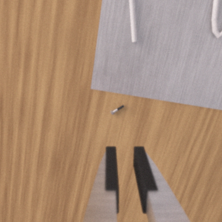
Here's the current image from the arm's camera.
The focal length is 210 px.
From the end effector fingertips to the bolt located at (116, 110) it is 108 millimeters.
